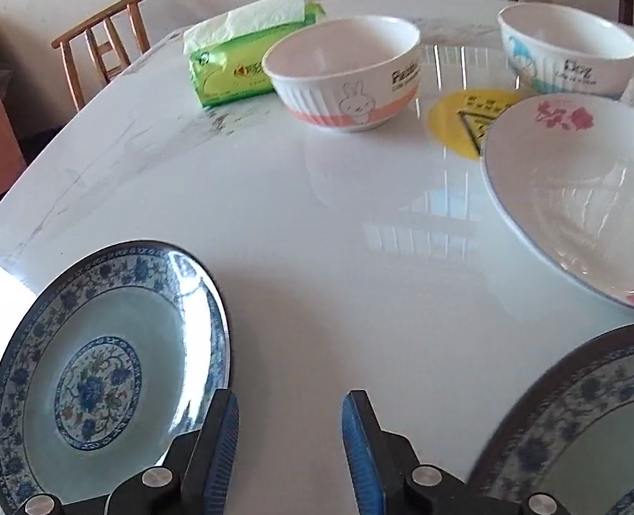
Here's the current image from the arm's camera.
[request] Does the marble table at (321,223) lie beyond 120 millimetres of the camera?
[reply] yes
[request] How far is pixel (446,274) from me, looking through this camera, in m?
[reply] 0.195 metres
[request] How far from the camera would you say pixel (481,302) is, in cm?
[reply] 18.1 centimetres
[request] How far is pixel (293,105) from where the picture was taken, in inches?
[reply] 10.3 inches
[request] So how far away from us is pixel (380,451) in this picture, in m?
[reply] 0.084 metres
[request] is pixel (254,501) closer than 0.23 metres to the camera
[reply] yes
